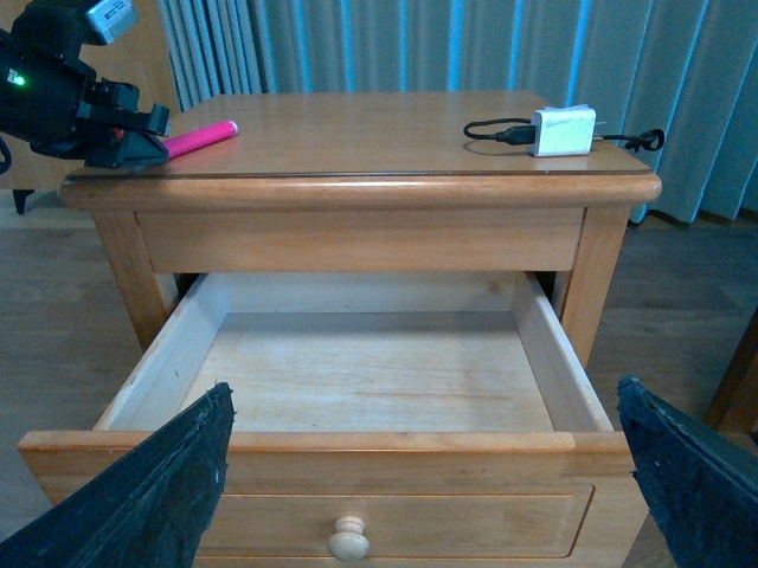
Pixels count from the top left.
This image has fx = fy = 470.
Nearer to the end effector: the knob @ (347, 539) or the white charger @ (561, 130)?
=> The knob.
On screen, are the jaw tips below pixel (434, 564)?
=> No.
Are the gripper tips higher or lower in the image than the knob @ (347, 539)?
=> Higher.
